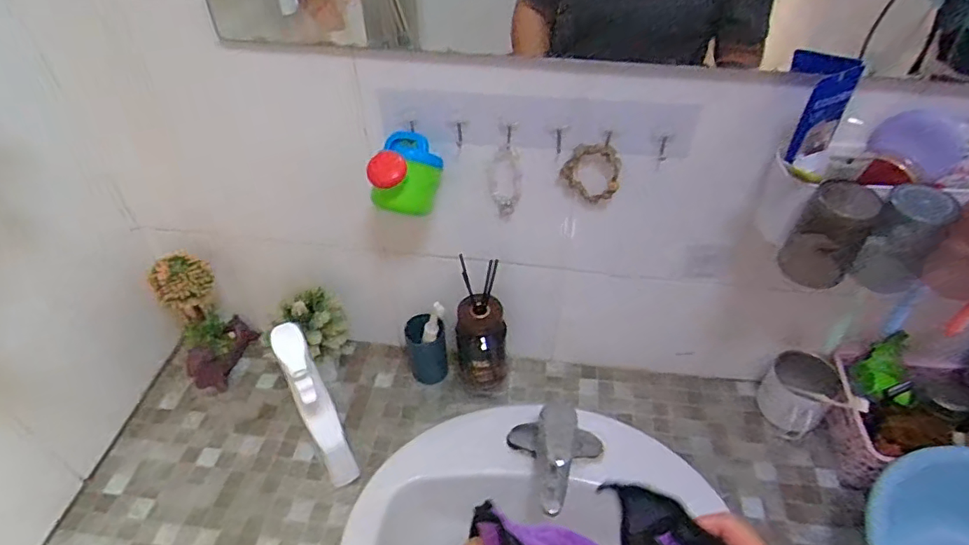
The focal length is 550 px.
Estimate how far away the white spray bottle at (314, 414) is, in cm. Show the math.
Opposite edges: (280, 324), (349, 483)
True span ≈ 21.3 cm
Apparent span = √((349 - 280)² + (483 - 324)²) = 173 px
Distance from the camera = focal length × true span / apparent span = 550 × 21.3 / 173 = 67.7 cm
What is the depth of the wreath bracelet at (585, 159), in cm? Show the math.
Opposite edges: (559, 173), (620, 172)
True span ≈ 7.0 cm
Apparent span = √((620 - 559)² + (173 - 172)²) = 61 px
Distance from the camera = focal length × true span / apparent span = 550 × 7.0 / 61 = 63.1 cm
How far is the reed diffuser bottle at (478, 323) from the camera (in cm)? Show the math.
Opposite edges: (490, 260), (489, 392)
True span ≈ 18.6 cm
Apparent span = √((490 - 489)² + (392 - 260)²) = 132 px
Distance from the camera = focal length × true span / apparent span = 550 × 18.6 / 132 = 77.5 cm
